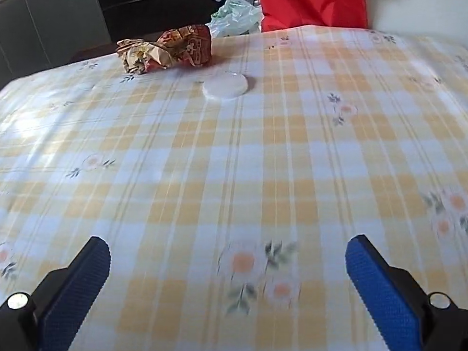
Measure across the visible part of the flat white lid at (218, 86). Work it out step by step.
Physical size ≈ 6.9 cm
Edge pixels: (202, 86), (249, 86)
Apparent size = 249 − 202 = 47 px
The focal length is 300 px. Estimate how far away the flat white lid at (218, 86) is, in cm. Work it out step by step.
Depth = focal length × physical size ÷ apparent size = 300 × 6.9 ÷ 47 = 44.0 cm
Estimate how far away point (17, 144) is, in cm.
40.8
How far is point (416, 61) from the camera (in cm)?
42.0
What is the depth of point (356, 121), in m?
0.33
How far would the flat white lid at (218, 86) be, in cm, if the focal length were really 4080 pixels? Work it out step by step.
Depth = focal length × physical size ÷ apparent size = 4080 × 6.9 ÷ 47 = 599.0 cm
